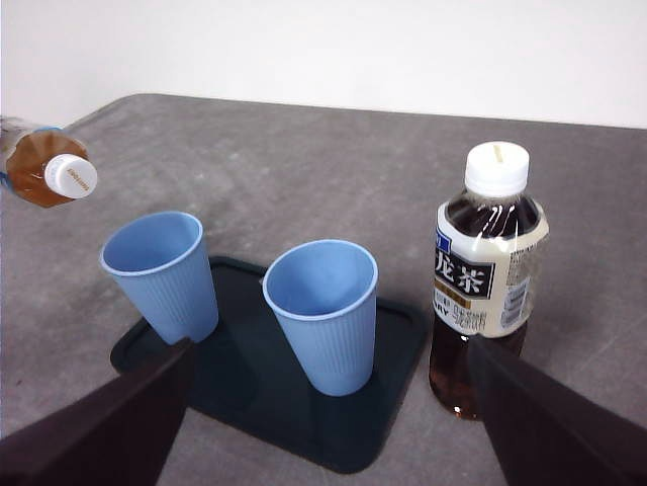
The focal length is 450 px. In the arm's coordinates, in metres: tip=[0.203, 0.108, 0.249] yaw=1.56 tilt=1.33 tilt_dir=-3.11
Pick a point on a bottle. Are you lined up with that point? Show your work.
Bottle: pixel (492, 228)
Going straight down, the gripper lands: below the picture
Error right in the picture: about 0.075 m
Error up in the picture: about 0.114 m
Picture right, in the arm's axes = (cos(yaw), sin(yaw)) = (cos(1.56), sin(1.56)) = (0.011, 1.000)
Picture up, in the arm's axes = (-sin(yaw), cos(yaw)) = (-1.000, 0.011)
Move = error right * picture right + error up * picture up = 0.075 * (0.011, 1.000) + 0.114 * (-1.000, 0.011) = (-0.113, 0.076) m
Target = tip + move = (0.203, 0.108) + (-0.113, 0.076) = (0.090, 0.184) m
Length of the move = sqrt((-0.113)^2 + 0.076^2) = 0.136 m
Lined up (within 0.02 m)? 0.136 >= 0.02, so no
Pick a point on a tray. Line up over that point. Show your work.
Tray: pixel (253, 387)
Going straight down, the gripper lands: below the picture
Error right in the picture: about -0.104 m
Error up in the picture: about 0.159 m
Picture right, in the arm's axes = (cos(yaw), sin(yaw)) = (cos(1.56), sin(1.56)) = (0.011, 1.000)
Picture up, in the arm's axes = (-sin(yaw), cos(yaw)) = (-1.000, 0.011)
Move = error right * picture right + error up * picture up = -0.104 * (0.011, 1.000) + 0.159 * (-1.000, 0.011) = (-0.160, -0.102) m
Target = tip + move = (0.203, 0.108) + (-0.160, -0.102) = (0.043, 0.006) m
Length of the move = sqrt((-0.160)^2 + (-0.102)^2) = 0.190 m
Lined up already (within 0.02 m)? 0.190 >= 0.02, so no
